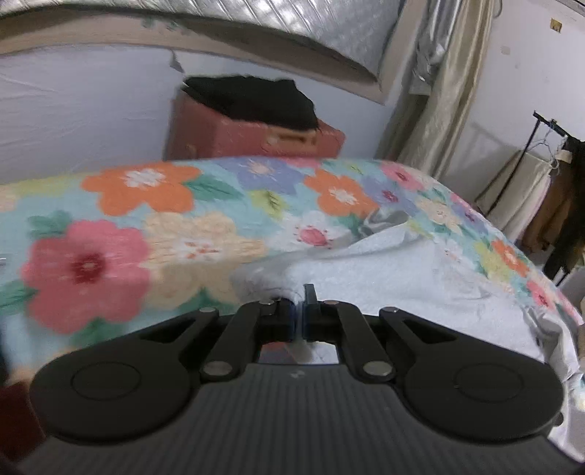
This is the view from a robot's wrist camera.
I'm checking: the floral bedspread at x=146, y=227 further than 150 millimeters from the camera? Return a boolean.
True
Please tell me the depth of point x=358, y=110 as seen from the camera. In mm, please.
1161 millimeters.
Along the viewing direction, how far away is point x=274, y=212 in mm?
411 millimeters.
